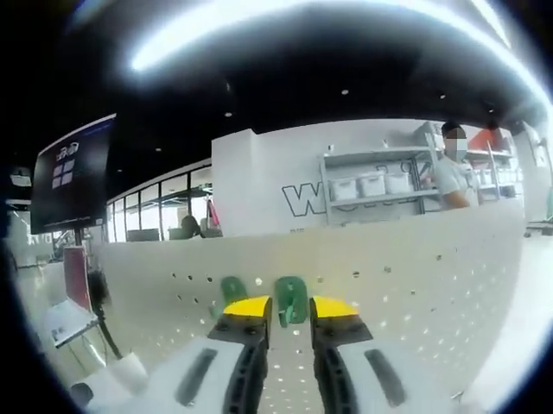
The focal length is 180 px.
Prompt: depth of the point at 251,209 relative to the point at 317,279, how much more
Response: 2.46 m.

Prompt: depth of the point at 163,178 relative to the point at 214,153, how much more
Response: 1.02 m.

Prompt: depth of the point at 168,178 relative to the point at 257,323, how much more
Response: 3.68 m.

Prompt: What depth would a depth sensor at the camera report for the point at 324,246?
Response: 0.13 m.

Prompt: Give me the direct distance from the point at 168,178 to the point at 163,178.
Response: 0.17 m.

